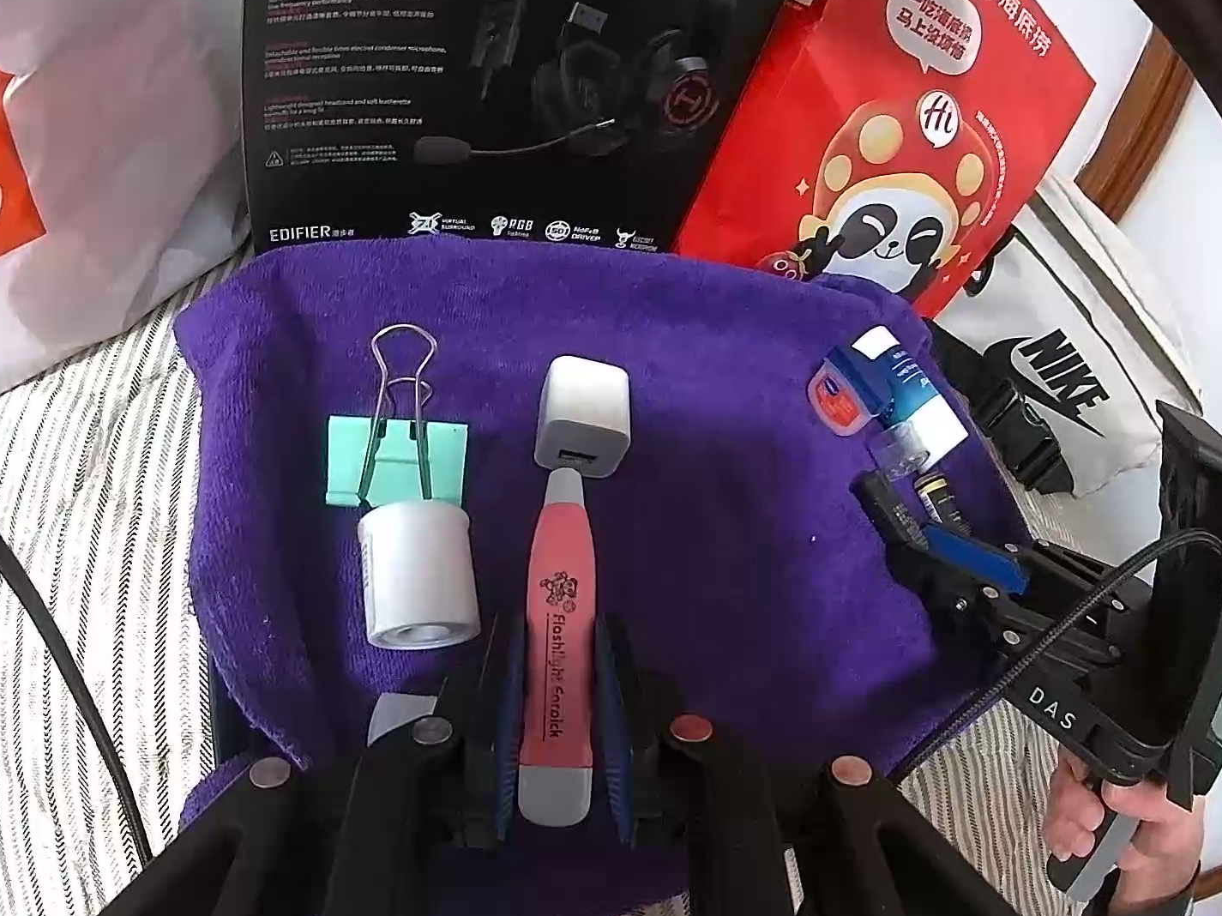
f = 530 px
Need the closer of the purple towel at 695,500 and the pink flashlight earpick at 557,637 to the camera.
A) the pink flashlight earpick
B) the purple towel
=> A
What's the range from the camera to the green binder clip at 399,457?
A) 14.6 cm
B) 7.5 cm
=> A
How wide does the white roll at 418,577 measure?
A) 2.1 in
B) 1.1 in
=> B
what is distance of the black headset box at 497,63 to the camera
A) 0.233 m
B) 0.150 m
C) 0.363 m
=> B
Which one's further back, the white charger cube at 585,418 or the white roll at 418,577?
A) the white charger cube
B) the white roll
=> A
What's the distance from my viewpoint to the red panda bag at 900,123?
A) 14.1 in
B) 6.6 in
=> B
